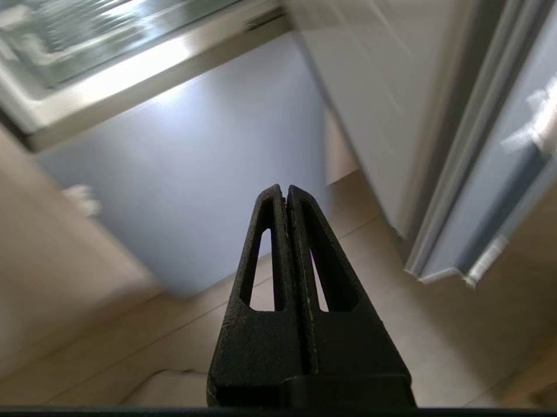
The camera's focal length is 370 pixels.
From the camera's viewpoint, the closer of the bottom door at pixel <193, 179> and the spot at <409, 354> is the bottom door at pixel <193, 179>.
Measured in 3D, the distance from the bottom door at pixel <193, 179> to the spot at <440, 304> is 34 inches.
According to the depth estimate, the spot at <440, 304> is 48 inches from the camera.
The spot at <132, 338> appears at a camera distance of 49 inches.
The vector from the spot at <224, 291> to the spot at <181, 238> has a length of 14 inches.
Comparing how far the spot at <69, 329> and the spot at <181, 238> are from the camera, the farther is the spot at <69, 329>.
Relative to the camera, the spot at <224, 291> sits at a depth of 51 inches.
